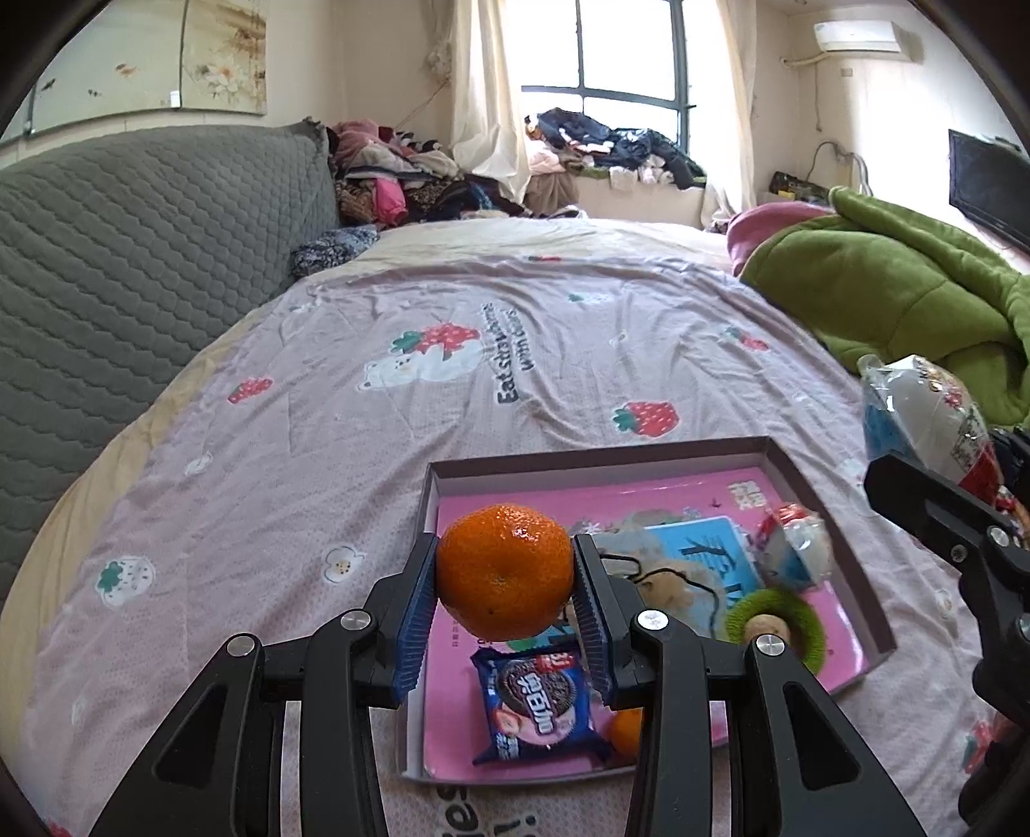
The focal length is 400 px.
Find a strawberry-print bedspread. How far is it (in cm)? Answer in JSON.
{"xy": [387, 413], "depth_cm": 39.4}
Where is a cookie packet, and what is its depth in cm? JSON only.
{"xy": [538, 705], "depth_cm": 16.2}
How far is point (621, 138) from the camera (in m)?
2.146
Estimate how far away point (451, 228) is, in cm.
129.1
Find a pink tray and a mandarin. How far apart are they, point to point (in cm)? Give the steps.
Pink tray: at (602, 464), depth ≈ 31.0 cm
Mandarin: at (504, 581), depth ≈ 9.4 cm
Offset across the image ≈ 7.7 cm
Depth offset = 31.0 - 9.4 = 21.6 cm
Total distance = √(offset across the image² + depth offset²) = √(7.7² + 21.6²) = 22.9 cm
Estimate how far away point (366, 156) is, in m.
1.359
